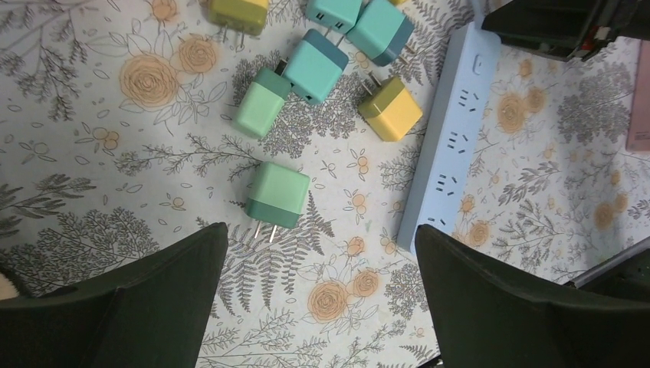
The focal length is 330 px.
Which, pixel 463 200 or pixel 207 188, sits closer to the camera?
pixel 207 188

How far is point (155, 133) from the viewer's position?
24.8 centimetres

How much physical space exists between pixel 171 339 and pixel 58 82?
0.223 m

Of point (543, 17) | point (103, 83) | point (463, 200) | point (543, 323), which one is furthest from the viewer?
point (463, 200)

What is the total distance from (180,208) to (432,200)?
221 millimetres

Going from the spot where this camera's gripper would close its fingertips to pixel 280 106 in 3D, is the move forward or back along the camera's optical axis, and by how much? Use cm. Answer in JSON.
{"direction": "forward", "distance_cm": 9.0}

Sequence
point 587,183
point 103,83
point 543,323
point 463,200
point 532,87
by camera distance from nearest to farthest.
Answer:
point 543,323
point 103,83
point 463,200
point 532,87
point 587,183

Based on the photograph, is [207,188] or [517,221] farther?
[517,221]

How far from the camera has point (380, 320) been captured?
331mm

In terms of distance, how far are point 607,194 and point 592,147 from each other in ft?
0.243

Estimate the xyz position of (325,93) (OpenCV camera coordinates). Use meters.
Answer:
(-0.001, -0.076, 0.267)

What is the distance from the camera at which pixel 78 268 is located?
23.6cm

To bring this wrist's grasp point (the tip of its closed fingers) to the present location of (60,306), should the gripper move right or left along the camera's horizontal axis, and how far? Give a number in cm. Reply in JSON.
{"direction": "left", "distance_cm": 4.5}

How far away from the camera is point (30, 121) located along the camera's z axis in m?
0.221

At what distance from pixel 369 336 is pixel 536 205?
0.847 feet

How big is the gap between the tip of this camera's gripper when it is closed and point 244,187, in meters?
0.142

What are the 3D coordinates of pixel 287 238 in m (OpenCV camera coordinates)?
(-0.034, 0.044, 0.291)

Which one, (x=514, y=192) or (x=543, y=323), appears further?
(x=514, y=192)

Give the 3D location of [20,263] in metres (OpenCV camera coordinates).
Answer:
(-0.210, 0.052, 0.224)

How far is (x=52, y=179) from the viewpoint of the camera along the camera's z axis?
0.227 m

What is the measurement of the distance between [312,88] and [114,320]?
22.2 cm

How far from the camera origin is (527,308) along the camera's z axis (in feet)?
0.220

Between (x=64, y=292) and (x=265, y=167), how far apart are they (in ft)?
0.616

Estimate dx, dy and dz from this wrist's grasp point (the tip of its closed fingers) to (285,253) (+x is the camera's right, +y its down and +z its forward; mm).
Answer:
(-34, 39, 142)

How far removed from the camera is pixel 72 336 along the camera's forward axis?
0.193 feet

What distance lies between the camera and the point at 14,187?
220 millimetres

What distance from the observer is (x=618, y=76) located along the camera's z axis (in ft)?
1.432
